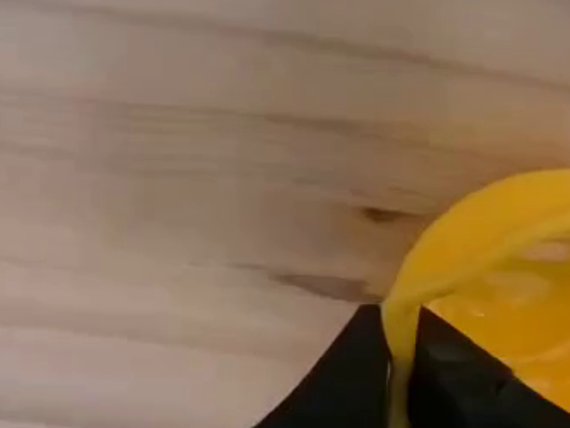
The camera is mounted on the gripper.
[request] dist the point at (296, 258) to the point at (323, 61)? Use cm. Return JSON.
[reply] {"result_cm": 4.3}
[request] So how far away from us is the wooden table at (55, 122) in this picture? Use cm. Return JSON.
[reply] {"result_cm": 11.7}
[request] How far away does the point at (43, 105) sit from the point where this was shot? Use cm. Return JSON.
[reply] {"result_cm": 11.5}
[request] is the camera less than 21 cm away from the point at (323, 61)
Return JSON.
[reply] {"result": true}
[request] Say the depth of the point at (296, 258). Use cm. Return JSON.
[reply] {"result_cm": 12.4}
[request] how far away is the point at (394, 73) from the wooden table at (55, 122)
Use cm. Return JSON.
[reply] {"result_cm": 6.8}
